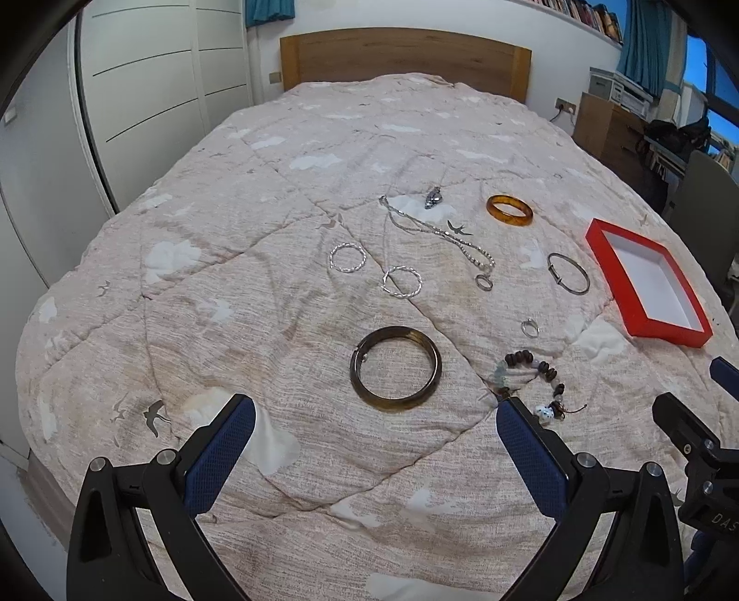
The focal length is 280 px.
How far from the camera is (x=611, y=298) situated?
279mm

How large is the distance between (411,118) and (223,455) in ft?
3.358

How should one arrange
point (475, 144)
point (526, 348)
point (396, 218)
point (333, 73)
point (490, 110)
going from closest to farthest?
point (526, 348) → point (396, 218) → point (475, 144) → point (490, 110) → point (333, 73)

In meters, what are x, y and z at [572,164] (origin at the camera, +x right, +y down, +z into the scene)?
(0.627, -0.475, 0.646)

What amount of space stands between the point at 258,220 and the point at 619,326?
481 millimetres

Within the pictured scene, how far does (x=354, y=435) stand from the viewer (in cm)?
19.5

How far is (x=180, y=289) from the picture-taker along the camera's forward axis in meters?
0.279

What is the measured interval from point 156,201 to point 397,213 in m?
0.510

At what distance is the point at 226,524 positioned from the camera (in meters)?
0.148

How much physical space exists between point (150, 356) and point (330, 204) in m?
0.300

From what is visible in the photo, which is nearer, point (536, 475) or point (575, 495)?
point (575, 495)

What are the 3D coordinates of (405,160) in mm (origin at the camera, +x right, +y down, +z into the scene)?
(58, -298, 489)

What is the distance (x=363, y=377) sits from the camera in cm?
22.8

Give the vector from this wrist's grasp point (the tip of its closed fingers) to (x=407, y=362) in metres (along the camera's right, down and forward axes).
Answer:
(0.027, 0.005, 0.105)

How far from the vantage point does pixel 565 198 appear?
43.9cm

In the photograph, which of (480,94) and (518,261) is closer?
(518,261)

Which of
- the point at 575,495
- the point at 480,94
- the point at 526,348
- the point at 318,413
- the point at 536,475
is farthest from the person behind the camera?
the point at 480,94

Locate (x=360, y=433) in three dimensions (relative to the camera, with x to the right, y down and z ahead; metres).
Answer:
(-0.011, 0.087, 0.196)

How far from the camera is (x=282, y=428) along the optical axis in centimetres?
19.6

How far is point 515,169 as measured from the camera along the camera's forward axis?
0.521 meters

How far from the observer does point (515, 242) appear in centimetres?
32.8

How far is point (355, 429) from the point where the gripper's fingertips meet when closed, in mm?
85

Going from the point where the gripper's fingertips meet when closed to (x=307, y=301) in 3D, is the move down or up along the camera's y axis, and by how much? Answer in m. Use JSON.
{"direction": "up", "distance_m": 0.047}

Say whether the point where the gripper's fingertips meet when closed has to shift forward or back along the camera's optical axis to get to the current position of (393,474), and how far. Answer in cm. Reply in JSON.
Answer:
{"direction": "forward", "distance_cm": 5.1}

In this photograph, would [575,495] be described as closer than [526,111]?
Yes

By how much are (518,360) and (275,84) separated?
2.162 metres

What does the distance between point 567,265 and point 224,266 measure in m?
0.434
